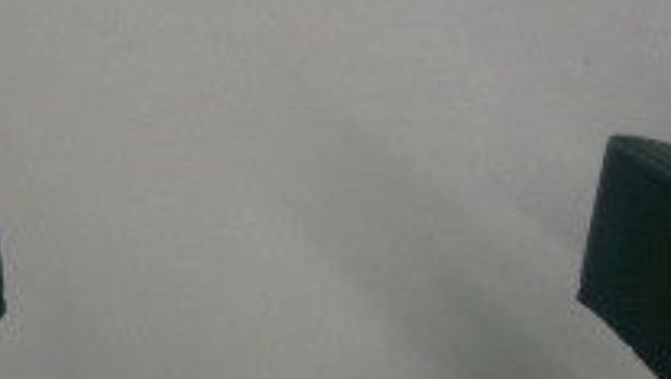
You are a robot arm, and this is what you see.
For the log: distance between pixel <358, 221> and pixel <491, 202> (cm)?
That's roughly 3.0 cm.

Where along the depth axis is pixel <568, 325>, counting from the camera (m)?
Roughly 0.146 m from the viewpoint.

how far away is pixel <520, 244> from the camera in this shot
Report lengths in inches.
About 6.1 in from the camera.

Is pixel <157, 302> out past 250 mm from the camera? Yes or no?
no

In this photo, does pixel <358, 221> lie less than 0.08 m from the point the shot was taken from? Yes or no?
no

